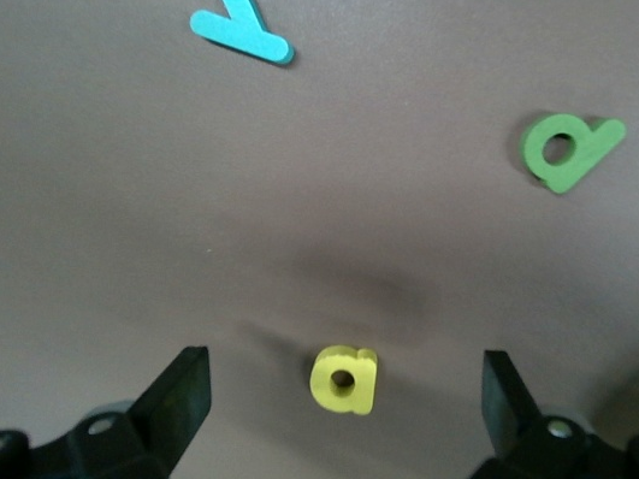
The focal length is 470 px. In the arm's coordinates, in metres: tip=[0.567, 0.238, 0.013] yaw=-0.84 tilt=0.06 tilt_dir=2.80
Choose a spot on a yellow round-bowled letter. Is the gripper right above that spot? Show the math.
Yellow round-bowled letter: at (344, 379)
Going straight down, the gripper lands at: (355, 337)
Error right in the image ≈ -0.005 m
Error up in the image ≈ -0.019 m
Image right, in the arm's axes = (cos(yaw), sin(yaw)) = (cos(-0.84), sin(-0.84)) = (0.667, -0.745)
Image up, in the arm's axes = (-sin(yaw), cos(yaw)) = (0.745, 0.667)
Move = error right × image right + error up × image up = -0.005 × (0.667, -0.745) + (-0.019) × (0.745, 0.667) = (-0.017, -0.009) m
Goal = tip + move = (0.567, 0.238) + (-0.017, -0.009) = (0.550, 0.229) m
Distance to move = √((-0.017)² + (-0.009)²) = 0.019 m
Lined up (within 0.02 m)? 0.019 < 0.02, so yes
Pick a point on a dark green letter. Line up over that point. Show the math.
Dark green letter: at (569, 152)
Going straight down, the gripper lands at: (355, 337)
Error right in the image ≈ 0.078 m
Error up in the image ≈ 0.072 m
Image right, in the arm's axes = (cos(yaw), sin(yaw)) = (cos(-0.84), sin(-0.84)) = (0.667, -0.745)
Image up, in the arm's axes = (-sin(yaw), cos(yaw)) = (0.745, 0.667)
Move = error right × image right + error up × image up = 0.078 × (0.667, -0.745) + 0.072 × (0.745, 0.667) = (0.106, -0.010) m
Goal = tip + move = (0.567, 0.238) + (0.106, -0.010) = (0.673, 0.228) m
Distance to move = √(0.106² + (-0.010)²) = 0.106 m
Lined up already (within 0.02 m)? 0.106 ≥ 0.02, so no
